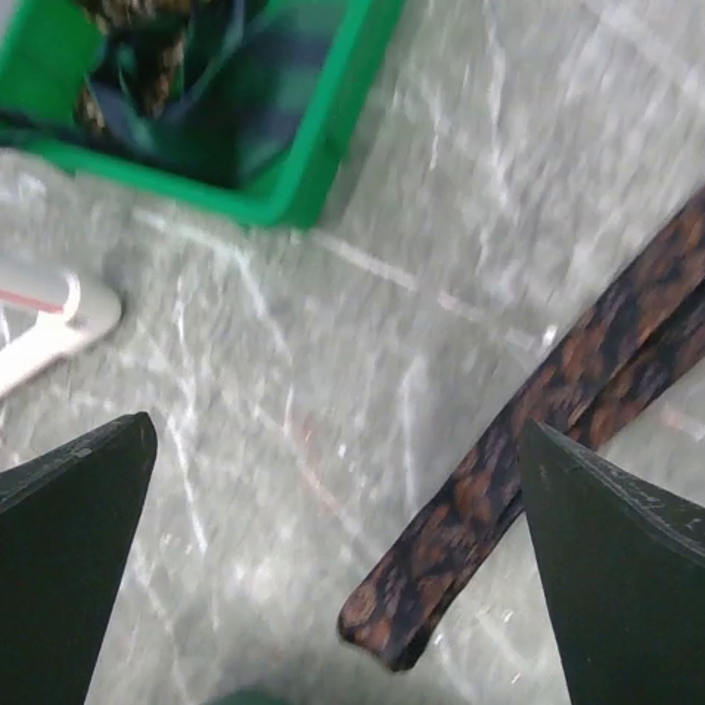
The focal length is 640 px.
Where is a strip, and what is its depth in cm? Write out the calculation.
Position in the image: (654, 323)
Edge pixels: (618, 278), (701, 356)
Span in pixels = √((701 − 618)² + (356 − 278)²) = 114 px
True span ≈ 5.4 cm
Distance = focal length × true span / span in pixels = 640 × 5.4 / 114 = 30.3 cm
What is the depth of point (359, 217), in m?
0.377
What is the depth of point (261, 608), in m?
0.356
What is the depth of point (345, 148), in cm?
38.0
